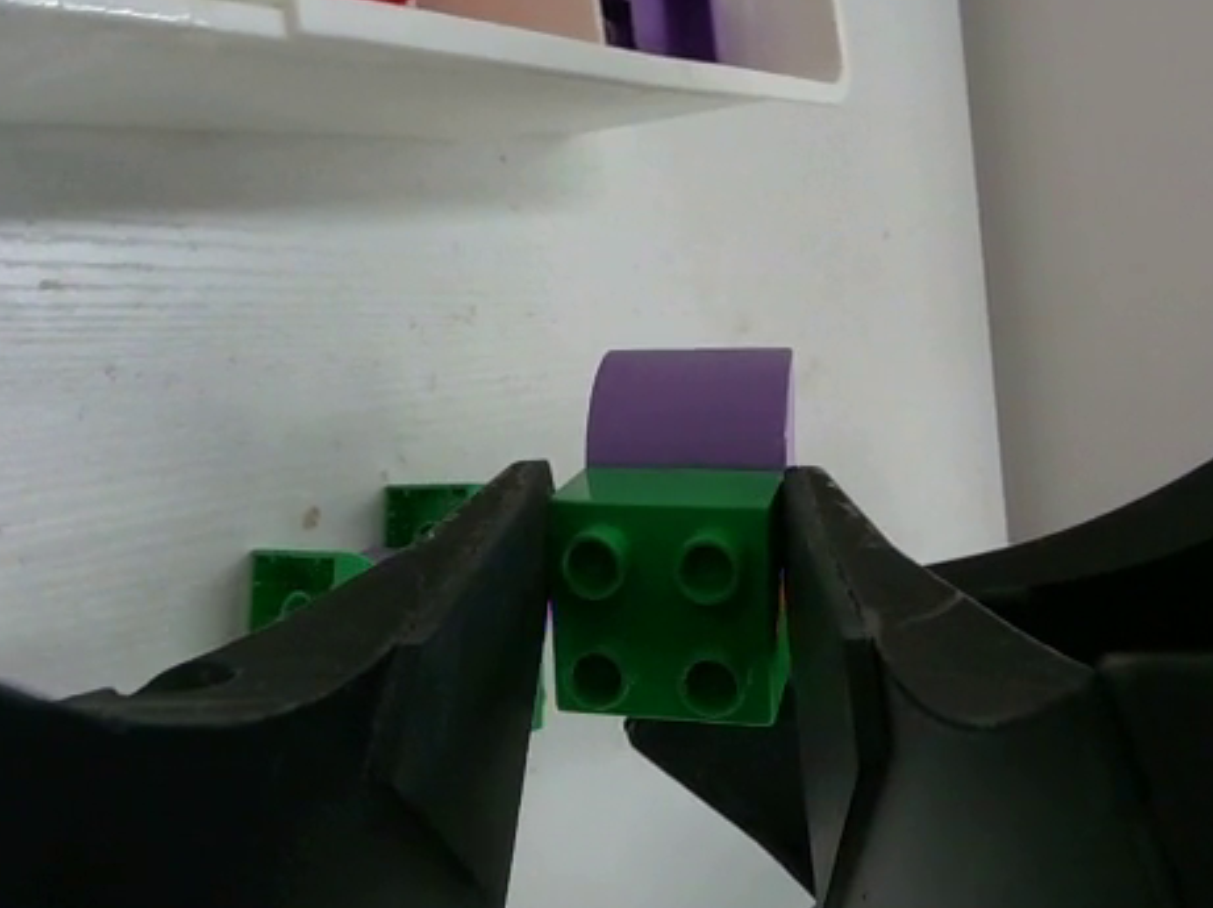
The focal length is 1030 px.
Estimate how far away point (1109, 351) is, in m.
0.73
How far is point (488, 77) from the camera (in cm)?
20.1
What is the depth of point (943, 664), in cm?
7.7
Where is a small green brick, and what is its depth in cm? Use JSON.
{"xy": [290, 580], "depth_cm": 23.0}
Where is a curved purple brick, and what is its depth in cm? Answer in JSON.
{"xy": [672, 409], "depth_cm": 16.1}
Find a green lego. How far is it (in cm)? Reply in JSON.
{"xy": [667, 575], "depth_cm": 13.8}
